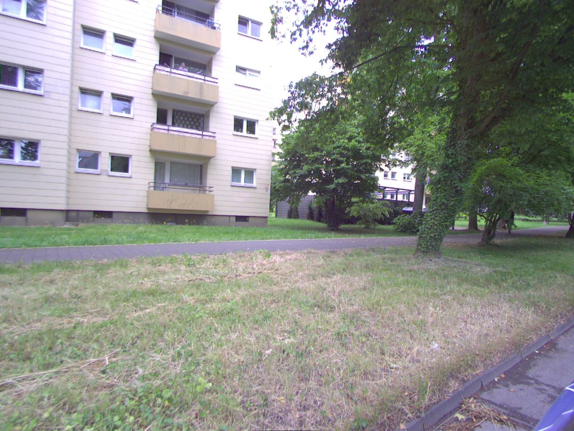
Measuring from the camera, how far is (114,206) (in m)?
16.4

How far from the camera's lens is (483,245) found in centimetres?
1359

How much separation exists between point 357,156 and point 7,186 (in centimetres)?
1458

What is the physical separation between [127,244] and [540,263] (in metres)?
10.5

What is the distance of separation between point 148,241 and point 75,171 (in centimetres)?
787

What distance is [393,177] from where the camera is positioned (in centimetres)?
4572

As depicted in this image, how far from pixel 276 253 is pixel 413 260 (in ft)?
10.7

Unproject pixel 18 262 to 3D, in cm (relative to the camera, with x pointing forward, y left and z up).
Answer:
(625, 465, -78)

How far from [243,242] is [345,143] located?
320 inches

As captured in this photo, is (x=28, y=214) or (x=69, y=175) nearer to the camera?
(x=28, y=214)

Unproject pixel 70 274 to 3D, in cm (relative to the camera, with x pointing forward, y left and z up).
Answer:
(552, 333, -87)

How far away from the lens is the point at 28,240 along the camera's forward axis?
924 cm

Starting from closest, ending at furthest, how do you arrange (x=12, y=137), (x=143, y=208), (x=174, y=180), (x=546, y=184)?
(x=546, y=184) < (x=12, y=137) < (x=143, y=208) < (x=174, y=180)

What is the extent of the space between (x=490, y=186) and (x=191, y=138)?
12932 mm

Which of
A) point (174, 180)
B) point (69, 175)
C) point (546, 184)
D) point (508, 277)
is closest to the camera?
point (508, 277)

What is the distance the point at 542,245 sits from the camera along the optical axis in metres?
14.4

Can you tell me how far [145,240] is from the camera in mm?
10416

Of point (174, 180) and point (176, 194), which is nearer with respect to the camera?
point (176, 194)

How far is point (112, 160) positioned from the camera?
737 inches

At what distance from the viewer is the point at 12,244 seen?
8.69 m

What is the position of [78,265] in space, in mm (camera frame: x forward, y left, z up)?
(6293, 3650, -839)

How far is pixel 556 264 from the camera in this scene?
8.56 meters

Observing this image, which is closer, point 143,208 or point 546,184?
point 546,184
